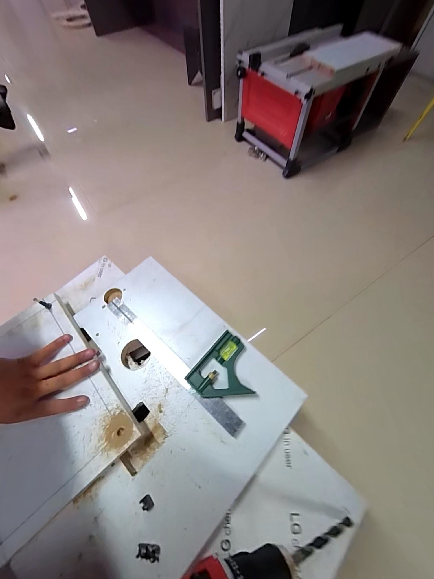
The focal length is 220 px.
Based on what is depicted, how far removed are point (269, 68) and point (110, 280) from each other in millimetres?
849

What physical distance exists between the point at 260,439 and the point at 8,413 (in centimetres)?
34.0

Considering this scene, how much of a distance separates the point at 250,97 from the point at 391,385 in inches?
44.01

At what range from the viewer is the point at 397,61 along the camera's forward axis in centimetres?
78.6

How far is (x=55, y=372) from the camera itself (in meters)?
0.331

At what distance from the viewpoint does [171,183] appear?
48.96 inches

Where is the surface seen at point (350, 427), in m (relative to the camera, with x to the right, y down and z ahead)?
(0.388, 0.401, 0.643)

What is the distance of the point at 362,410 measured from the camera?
660 millimetres

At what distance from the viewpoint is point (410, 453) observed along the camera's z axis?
0.575 metres

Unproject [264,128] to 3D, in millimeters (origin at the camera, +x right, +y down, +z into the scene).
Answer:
(193, -648, 893)

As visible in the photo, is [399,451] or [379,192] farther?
[379,192]

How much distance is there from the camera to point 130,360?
386mm

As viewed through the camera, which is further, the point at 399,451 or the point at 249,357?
the point at 399,451

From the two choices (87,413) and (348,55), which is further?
(348,55)

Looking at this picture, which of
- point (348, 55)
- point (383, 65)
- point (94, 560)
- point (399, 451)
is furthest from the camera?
point (348, 55)

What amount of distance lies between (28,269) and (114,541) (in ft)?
3.296

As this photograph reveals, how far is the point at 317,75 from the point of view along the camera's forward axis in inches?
28.28

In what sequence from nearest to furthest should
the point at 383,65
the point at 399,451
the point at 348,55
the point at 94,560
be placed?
1. the point at 94,560
2. the point at 399,451
3. the point at 383,65
4. the point at 348,55

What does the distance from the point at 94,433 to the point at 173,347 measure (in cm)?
15.6

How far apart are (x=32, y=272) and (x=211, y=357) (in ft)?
3.179

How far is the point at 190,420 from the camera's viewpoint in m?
0.327

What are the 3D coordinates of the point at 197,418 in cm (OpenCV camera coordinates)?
(-2.9, 19.0, 32.7)

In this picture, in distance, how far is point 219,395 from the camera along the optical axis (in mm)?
326
